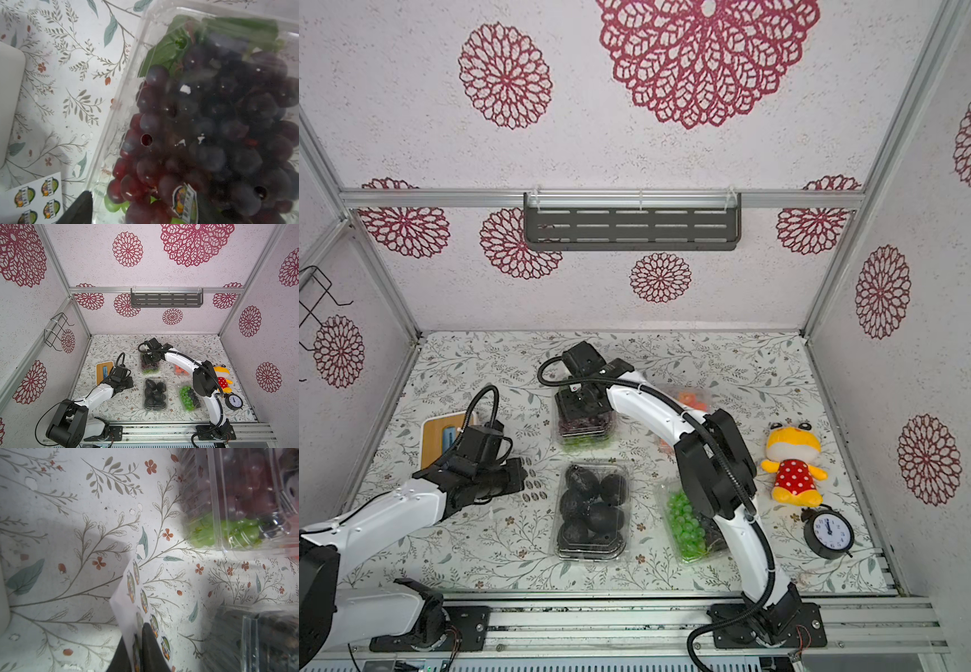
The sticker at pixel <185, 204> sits 3.2 cm from the gripper's fingertips.
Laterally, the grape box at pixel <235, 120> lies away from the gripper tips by 5.9 cm right.
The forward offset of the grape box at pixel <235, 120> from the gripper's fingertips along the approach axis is 2.5 cm.
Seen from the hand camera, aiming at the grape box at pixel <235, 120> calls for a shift up.
